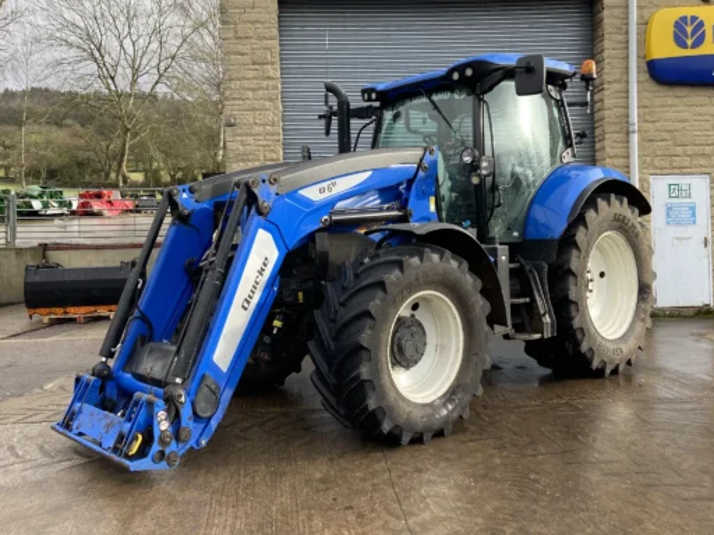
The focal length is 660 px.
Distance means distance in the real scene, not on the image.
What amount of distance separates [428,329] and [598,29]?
22.5 feet

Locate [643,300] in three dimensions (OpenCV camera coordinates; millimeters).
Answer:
(2501, 284, 5788)

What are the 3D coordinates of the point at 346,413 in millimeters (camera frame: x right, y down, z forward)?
(-58, 813, 3733)

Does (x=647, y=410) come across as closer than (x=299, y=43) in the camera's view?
Yes

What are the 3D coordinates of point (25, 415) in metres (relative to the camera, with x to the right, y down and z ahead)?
(-2.44, 1.09, 4.93)

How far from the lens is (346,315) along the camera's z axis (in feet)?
12.1

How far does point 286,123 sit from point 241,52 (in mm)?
1141

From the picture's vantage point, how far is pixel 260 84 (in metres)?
8.72

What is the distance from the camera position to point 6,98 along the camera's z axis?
3856 cm

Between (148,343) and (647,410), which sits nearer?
(148,343)

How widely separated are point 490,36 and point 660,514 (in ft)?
25.2

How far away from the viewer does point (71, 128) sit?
40.6 metres

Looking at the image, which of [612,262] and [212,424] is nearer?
[212,424]

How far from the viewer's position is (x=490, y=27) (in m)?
9.34

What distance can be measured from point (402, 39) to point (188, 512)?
7.62 m

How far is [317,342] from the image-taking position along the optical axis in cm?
380

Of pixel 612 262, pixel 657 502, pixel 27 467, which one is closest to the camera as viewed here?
pixel 657 502

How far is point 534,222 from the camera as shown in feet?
17.0

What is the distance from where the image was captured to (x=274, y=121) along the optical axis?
8.78 metres

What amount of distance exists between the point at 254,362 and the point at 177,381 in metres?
1.55

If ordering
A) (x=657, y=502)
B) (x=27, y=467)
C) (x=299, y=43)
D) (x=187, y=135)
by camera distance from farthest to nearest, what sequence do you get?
(x=187, y=135) > (x=299, y=43) > (x=27, y=467) > (x=657, y=502)

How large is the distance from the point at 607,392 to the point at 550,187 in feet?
5.46

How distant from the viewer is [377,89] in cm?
554
